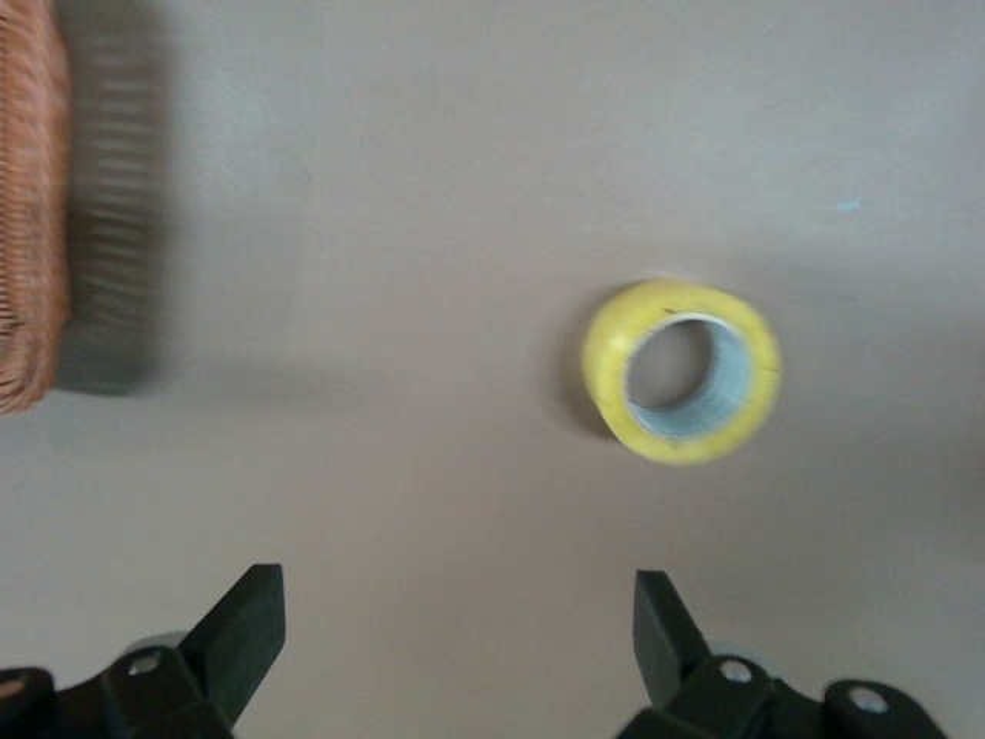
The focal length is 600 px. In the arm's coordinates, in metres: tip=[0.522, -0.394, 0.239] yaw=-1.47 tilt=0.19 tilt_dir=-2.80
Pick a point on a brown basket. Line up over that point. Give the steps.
Brown basket: pixel (28, 202)
Where the gripper would land: (464, 373)
Offset right in the picture ≈ -0.212 m
Offset up in the picture ≈ 0.113 m
Picture right, in the arm's axes = (cos(yaw), sin(yaw)) = (cos(-1.47), sin(-1.47)) = (0.101, -0.995)
Picture up, in the arm's axes = (-sin(yaw), cos(yaw)) = (0.995, 0.101)
Move = offset right * picture right + offset up * picture up = -0.212 * (0.101, -0.995) + 0.113 * (0.995, 0.101) = (0.091, 0.222) m
Goal = tip + move = (0.522, -0.394) + (0.091, 0.222) = (0.613, -0.172) m
Distance to move = sqrt(0.091^2 + 0.222^2) = 0.240 m
Lined up to begin with (within 0.02 m)? 0.240 >= 0.02, so no
